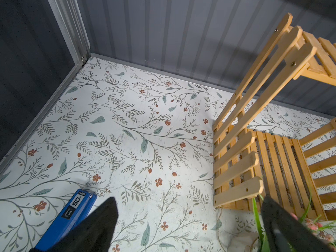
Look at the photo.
- Based on the hand-eye camera, up or down to aim at the blue box @ <70, 216>? Return JSON.
- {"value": "down"}
- lateral offset of the blue box @ <70, 216> from the gripper fingers, in cm? Return JSON. Use signs: + is left.
- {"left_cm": 18.8}
- Find the distance between the blue box @ <70, 216> and the camera. (in cm) Return JSON.
- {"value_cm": 23.3}
